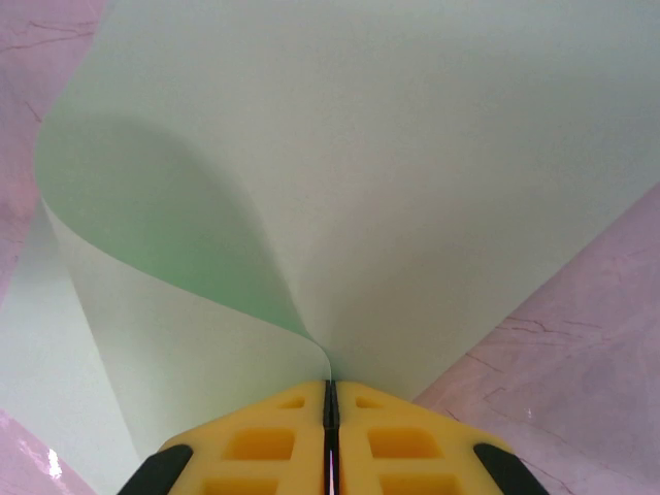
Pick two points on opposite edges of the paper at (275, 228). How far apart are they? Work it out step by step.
Actual size ≈ 12.0 cm
Edges: (54, 228), (602, 228)
Size in the image = 602 − 54 = 548 px
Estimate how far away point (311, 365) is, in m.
0.092
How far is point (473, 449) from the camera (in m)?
0.060
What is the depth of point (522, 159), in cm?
6.9
